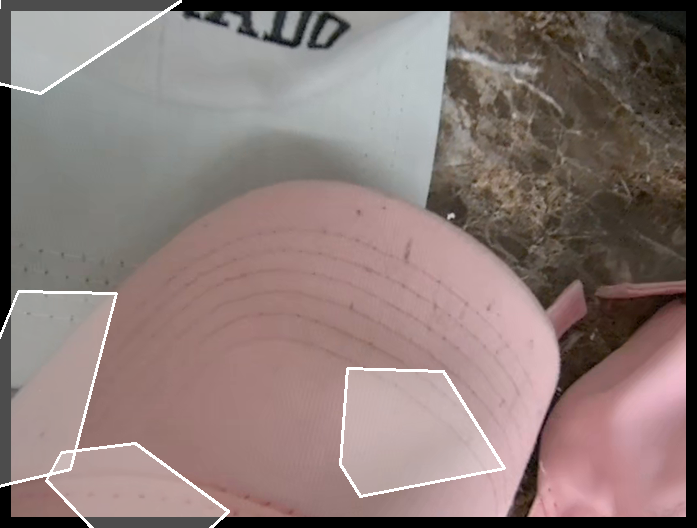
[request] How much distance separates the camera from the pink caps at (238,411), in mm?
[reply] 118 millimeters
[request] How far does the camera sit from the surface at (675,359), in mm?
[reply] 151 millimeters
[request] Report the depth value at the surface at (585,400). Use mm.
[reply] 165 millimeters
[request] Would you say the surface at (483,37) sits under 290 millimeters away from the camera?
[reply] yes
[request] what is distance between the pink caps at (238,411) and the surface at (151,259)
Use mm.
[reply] 48 millimeters
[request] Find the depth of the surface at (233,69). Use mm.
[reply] 146 millimeters
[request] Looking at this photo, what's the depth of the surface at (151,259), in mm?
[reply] 146 millimeters
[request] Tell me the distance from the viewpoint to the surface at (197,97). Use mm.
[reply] 158 millimeters
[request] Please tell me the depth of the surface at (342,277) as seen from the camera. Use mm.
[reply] 131 millimeters
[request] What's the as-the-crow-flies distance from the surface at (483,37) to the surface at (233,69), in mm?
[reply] 108 millimeters
